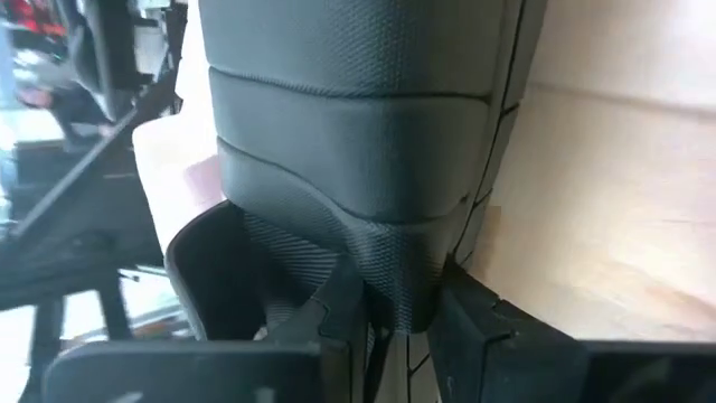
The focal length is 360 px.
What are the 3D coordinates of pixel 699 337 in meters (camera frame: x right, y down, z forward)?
(0.089, 0.035, 0.094)

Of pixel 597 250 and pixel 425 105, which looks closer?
pixel 425 105

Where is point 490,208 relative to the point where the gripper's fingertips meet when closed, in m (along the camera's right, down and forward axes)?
(0.040, -0.016, 0.031)

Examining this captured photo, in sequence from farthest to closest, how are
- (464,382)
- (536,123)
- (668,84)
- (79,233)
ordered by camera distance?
1. (79,233)
2. (536,123)
3. (668,84)
4. (464,382)

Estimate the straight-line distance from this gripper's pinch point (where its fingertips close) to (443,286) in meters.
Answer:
0.028

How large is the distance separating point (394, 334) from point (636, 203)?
7.7 cm

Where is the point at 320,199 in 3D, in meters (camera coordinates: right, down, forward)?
(-0.010, -0.001, 0.098)

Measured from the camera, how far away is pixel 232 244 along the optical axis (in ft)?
0.418

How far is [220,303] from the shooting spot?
5.03 inches

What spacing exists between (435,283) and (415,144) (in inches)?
1.27

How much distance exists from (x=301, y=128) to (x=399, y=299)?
0.159 ft

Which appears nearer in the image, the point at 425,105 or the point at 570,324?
the point at 425,105

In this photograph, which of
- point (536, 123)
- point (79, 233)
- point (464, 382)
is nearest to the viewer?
point (464, 382)

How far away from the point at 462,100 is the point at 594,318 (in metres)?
0.088

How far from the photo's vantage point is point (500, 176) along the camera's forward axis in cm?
13.5

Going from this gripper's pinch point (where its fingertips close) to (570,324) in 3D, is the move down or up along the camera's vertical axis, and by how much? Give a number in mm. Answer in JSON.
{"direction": "down", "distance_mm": 22}

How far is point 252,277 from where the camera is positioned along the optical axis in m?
0.136

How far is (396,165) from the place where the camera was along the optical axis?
0.257ft

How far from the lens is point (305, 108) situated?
0.087m

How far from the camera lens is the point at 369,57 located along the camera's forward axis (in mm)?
72

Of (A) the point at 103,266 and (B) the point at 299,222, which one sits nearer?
(B) the point at 299,222

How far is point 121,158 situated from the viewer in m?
0.411

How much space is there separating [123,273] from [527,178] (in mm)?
488

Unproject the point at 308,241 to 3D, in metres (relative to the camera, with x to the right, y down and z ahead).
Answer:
(-0.016, 0.012, 0.113)

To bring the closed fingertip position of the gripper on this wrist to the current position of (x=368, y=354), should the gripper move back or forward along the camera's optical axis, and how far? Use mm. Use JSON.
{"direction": "back", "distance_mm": 21}

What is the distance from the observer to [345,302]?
0.073m

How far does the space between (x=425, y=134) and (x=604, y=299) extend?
84 mm
